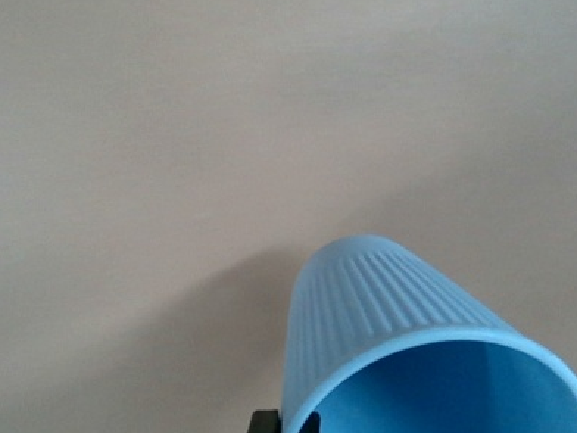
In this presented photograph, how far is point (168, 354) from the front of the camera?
0.294m

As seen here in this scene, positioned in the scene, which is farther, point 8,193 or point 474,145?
point 474,145

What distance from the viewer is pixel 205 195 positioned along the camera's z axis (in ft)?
0.946

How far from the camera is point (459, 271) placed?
12.40 inches

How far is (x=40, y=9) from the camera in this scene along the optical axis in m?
0.267

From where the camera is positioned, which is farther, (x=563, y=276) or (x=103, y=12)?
(x=563, y=276)

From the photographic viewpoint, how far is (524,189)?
316mm

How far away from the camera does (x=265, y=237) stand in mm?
296

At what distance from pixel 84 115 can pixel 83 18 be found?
0.043 metres

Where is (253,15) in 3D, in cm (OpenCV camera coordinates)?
(-1.6, -9.7, 28.3)

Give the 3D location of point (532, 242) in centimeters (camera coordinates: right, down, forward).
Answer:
(14.1, 1.5, 32.0)

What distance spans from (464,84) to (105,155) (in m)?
0.187

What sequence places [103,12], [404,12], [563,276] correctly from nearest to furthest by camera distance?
1. [103,12]
2. [404,12]
3. [563,276]

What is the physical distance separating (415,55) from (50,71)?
6.99 inches

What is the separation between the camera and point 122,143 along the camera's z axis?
10.99 inches

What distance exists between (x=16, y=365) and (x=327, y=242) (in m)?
0.166

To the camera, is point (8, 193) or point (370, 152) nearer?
point (8, 193)

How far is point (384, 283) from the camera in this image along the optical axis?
0.177 meters

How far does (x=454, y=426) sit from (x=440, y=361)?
34 mm

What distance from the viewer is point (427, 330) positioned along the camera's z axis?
131 mm

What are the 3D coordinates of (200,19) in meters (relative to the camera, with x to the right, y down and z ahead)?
(-0.041, -0.093, 0.279)

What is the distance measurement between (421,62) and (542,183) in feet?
0.322

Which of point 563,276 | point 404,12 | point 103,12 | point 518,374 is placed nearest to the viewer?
point 518,374
